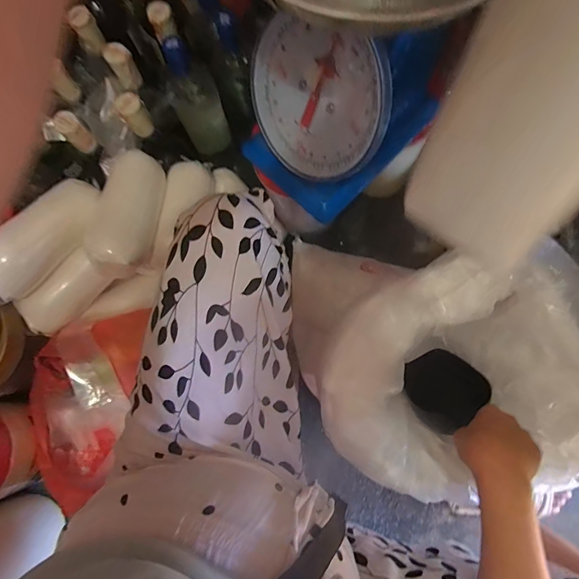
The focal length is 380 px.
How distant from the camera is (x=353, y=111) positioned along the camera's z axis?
48.0 centimetres

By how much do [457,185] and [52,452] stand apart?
71.7cm

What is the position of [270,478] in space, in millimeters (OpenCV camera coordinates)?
(-18, 188, 365)

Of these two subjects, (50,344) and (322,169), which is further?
(50,344)

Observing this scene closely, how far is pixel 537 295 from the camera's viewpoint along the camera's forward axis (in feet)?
1.252

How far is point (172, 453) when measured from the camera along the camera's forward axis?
15.25 inches

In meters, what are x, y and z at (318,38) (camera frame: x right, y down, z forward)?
(0.038, -0.301, 0.470)

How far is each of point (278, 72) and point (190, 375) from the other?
0.412 m

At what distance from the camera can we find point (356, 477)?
2.373 ft

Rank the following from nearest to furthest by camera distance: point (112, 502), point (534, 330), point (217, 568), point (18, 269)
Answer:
1. point (217, 568)
2. point (112, 502)
3. point (534, 330)
4. point (18, 269)

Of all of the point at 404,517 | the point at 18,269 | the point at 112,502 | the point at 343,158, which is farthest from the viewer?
the point at 404,517

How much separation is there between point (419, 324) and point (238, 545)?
273 mm

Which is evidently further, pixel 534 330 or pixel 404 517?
pixel 404 517

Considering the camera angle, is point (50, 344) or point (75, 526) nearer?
point (75, 526)

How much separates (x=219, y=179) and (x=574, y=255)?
58.5 centimetres

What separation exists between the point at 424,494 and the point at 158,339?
14.26 inches

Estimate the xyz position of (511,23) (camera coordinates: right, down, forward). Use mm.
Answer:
(77, -92, 128)

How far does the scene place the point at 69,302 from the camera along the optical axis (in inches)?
26.35

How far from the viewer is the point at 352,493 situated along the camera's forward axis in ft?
2.345

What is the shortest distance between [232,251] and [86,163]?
18.74 inches

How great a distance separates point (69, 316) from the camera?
2.228ft

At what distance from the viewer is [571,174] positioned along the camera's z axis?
15.8 centimetres

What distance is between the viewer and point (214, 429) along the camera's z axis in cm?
39.7
